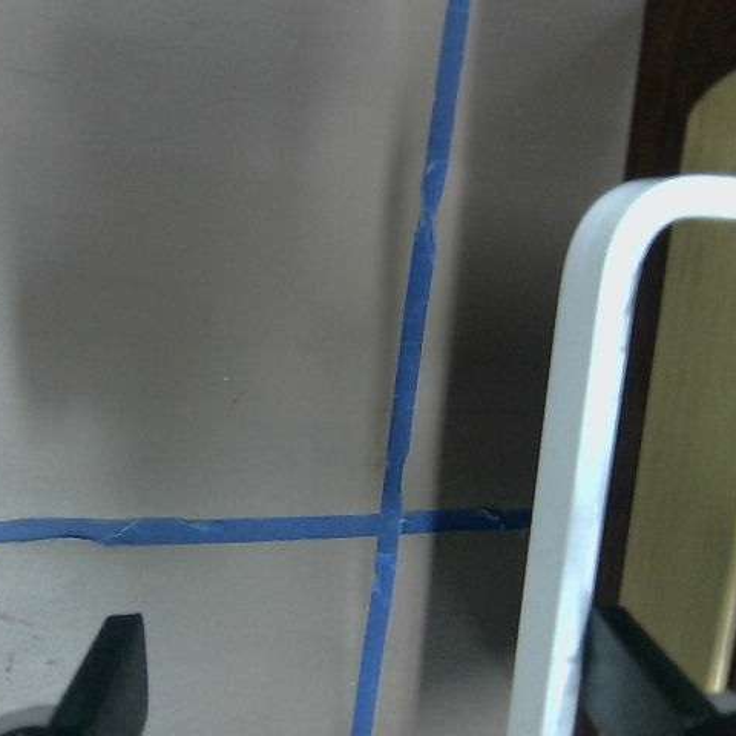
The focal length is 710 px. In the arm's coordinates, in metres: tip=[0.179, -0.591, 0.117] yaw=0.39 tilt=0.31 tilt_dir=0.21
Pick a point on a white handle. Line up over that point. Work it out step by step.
White handle: at (615, 233)
Going straight down, the gripper lands at: (238, 467)
Gap right in the picture ≈ 0.068 m
Gap up in the picture ≈ 0.086 m
Picture right, in the arm's axes = (cos(yaw), sin(yaw)) = (cos(0.39), sin(0.39)) = (0.925, 0.380)
Picture up, in the arm's axes = (-sin(yaw), cos(yaw)) = (-0.380, 0.925)
Move = gap right × picture right + gap up × picture up = 0.068 × (0.925, 0.380) + 0.086 × (-0.380, 0.925) = (0.030, 0.105) m
New position = tip + move = (0.179, -0.591) + (0.030, 0.105) = (0.209, -0.486) m
Length of the move = √(0.030² + 0.105²) = 0.109 m
Lined up to begin with (within 0.02 m)? 0.109 ≥ 0.02, so no
